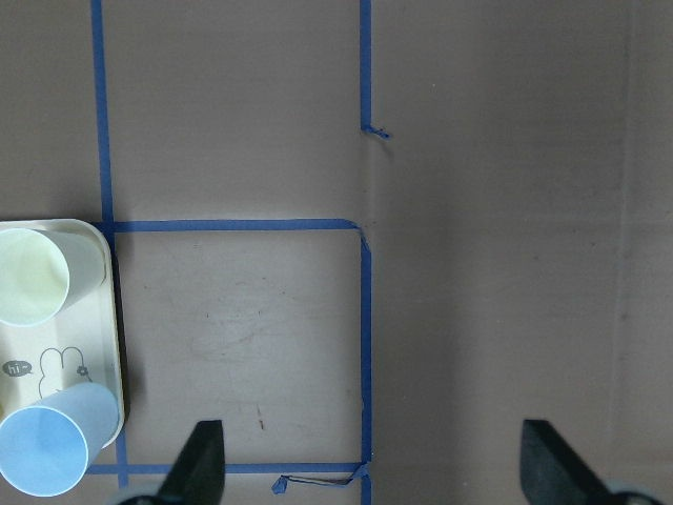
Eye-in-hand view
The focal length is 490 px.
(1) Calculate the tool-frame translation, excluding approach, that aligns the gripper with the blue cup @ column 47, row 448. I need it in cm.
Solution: left 27.8 cm / down 14.9 cm
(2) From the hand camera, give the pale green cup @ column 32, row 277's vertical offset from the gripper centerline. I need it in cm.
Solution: up 0.2 cm
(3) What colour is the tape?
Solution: Dark blue
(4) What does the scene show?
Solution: Two pastel cups lie on their sides on a pale tray with a cartoon drawing, at the left edge. The tray sits on a grey-brown surface marked with strips of tape, and most of the right side is empty. Two dark gripper fingers show at the bottom.
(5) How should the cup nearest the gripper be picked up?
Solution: Grip it gently around its sides, as it is lying down and could roll.
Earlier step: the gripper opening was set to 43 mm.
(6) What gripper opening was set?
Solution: 43 mm
